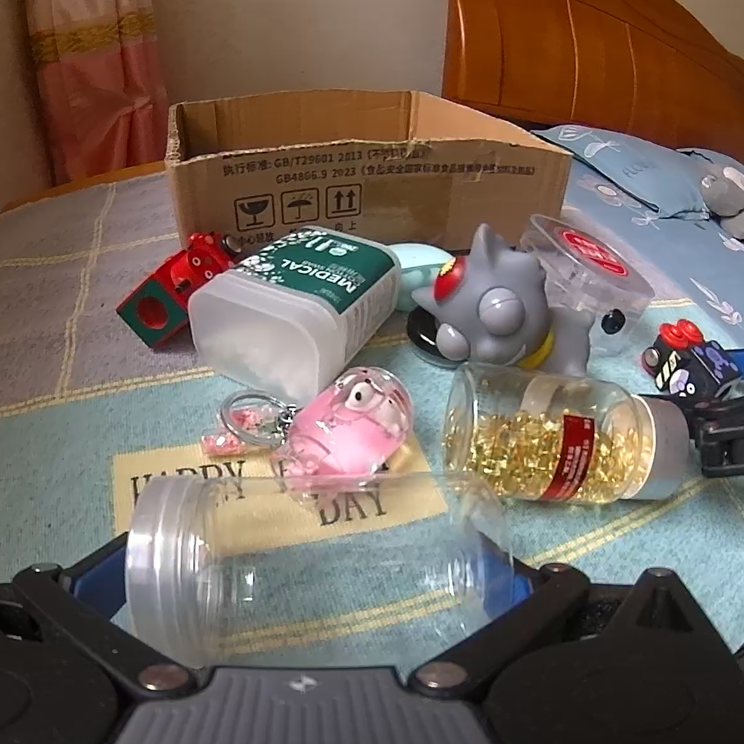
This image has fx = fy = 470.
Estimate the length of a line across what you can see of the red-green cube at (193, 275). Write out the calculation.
Physical size ≈ 6.7 cm
Opposite edges: (133, 332), (235, 237)
Size in pixels = √((235 − 133)² + (332 − 237)²) = 139 px
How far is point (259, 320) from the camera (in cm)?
17.7
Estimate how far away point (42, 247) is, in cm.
30.6
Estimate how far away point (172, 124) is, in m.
0.290
